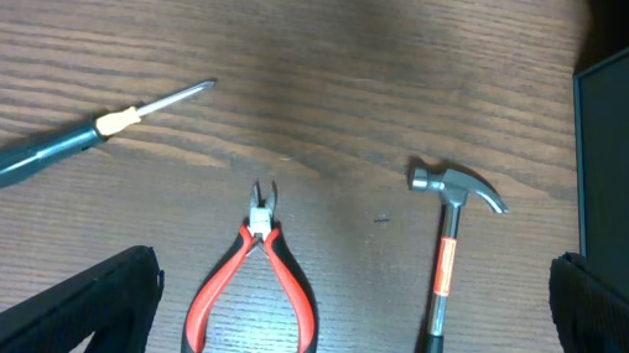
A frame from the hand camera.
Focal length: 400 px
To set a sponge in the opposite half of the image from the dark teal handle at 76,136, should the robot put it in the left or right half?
Right.
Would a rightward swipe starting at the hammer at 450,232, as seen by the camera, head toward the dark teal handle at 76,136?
No.
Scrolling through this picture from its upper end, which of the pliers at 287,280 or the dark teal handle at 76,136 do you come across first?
The dark teal handle.
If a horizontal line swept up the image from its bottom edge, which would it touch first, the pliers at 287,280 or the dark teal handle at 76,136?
The pliers.
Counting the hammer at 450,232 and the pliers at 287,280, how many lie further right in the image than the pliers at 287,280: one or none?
One.
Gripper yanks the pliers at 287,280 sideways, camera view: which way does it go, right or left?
Right.
